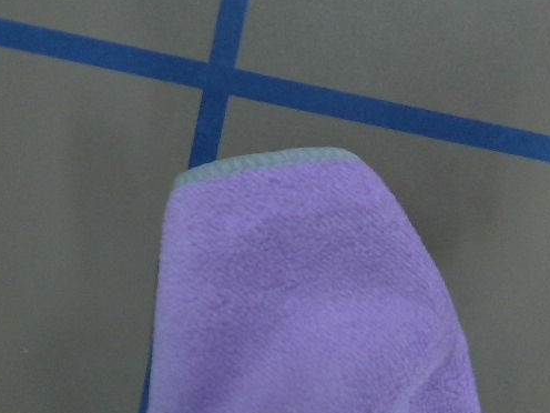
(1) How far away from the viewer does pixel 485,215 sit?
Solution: The depth is 19.8 cm.
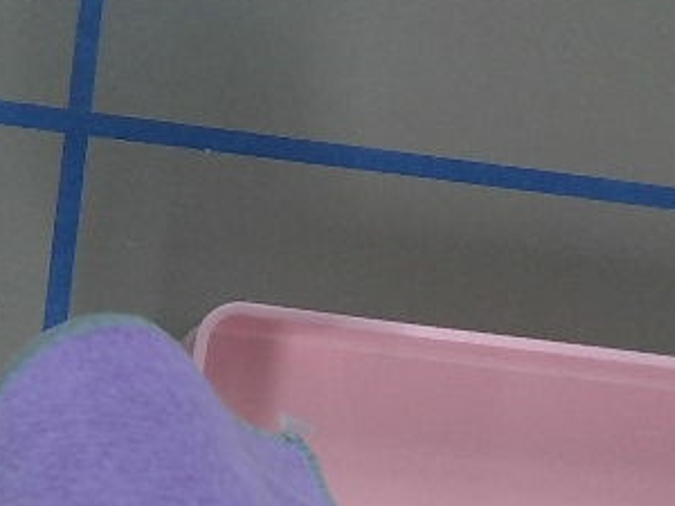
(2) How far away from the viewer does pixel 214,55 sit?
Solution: The depth is 45.5 cm.
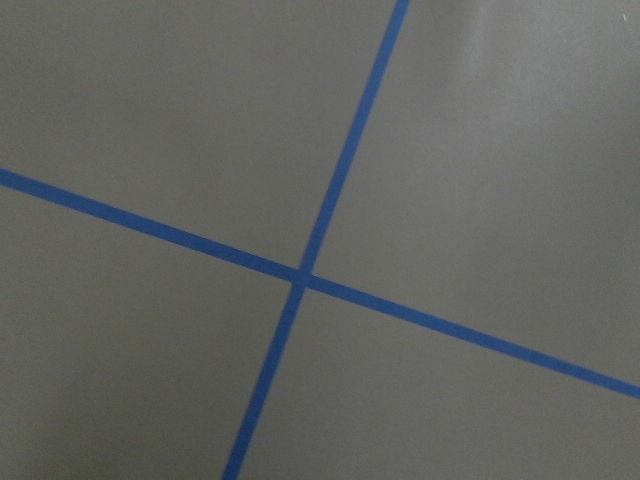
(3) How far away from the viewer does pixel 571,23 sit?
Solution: The depth is 40.2 cm.
